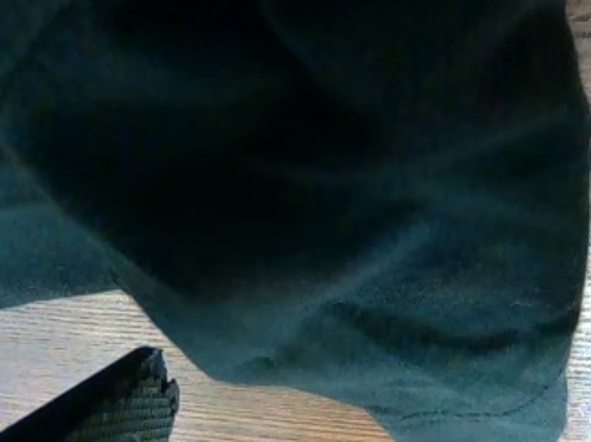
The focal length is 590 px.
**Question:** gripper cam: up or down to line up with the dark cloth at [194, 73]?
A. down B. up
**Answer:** B.

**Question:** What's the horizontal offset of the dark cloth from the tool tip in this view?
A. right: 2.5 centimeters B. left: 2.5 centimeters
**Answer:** B.

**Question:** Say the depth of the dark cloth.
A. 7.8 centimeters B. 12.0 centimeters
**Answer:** A.

